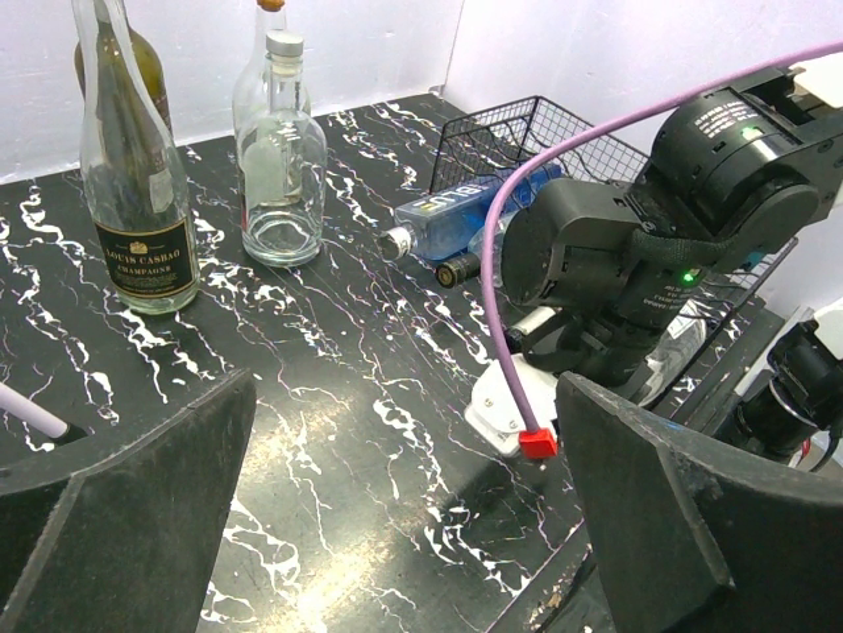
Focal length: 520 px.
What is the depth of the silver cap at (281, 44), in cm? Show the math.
Real span ~ 3.2 cm
Endpoints: (266, 44), (303, 44)
Span in pixels = 303 - 266 = 37 px
Distance from the camera = focal length * real span / span in pixels = 520 * 3.2 / 37 = 45.0 cm
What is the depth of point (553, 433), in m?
0.293
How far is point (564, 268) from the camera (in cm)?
27.9
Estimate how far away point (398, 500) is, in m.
0.431
